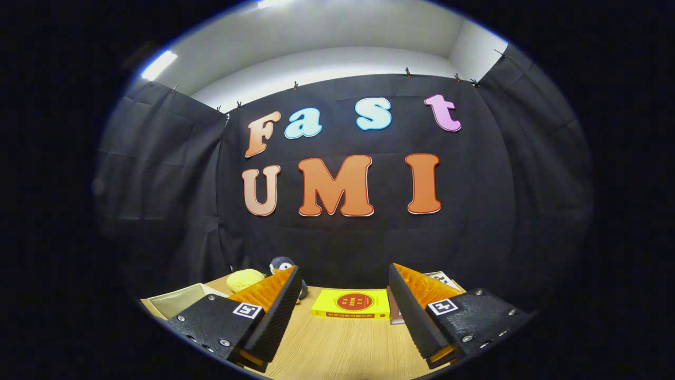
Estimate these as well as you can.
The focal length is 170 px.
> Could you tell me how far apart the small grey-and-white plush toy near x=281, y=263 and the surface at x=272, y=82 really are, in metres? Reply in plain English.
From the small grey-and-white plush toy near x=281, y=263 to the surface at x=272, y=82 it is 1.603 m.
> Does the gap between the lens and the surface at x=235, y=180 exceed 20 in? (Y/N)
Y.
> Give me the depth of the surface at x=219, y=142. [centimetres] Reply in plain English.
The camera is separated from the surface at x=219, y=142 by 111.4 cm.
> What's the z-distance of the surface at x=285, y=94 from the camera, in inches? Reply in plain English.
The depth of the surface at x=285, y=94 is 39.9 in.
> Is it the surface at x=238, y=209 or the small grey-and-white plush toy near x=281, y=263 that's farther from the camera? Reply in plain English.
In terms of distance to the camera, between the surface at x=238, y=209 and the small grey-and-white plush toy near x=281, y=263 the larger belongs to the surface at x=238, y=209.
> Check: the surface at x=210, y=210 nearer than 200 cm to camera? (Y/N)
Y.
